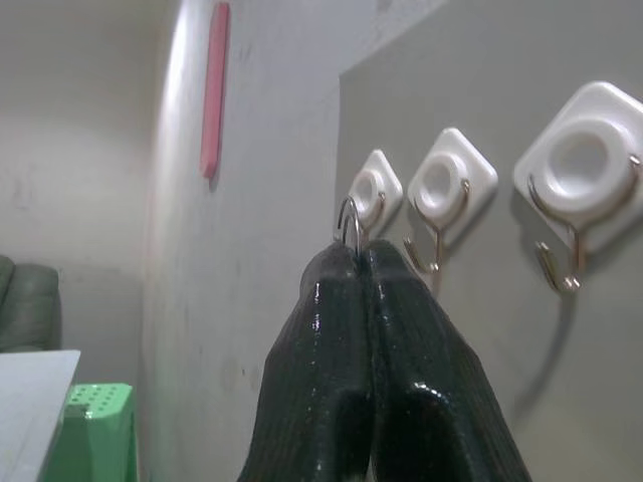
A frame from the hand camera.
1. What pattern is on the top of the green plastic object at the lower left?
Rows of small dots
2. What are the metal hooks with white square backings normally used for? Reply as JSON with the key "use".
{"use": "hanging things up"}
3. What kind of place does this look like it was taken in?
It looks like an indoor room with pale, plain walls.
4. Does the camera see the pink strip at (213,90) at a greater distance than the point at (447,236)? (Y/N)
Y
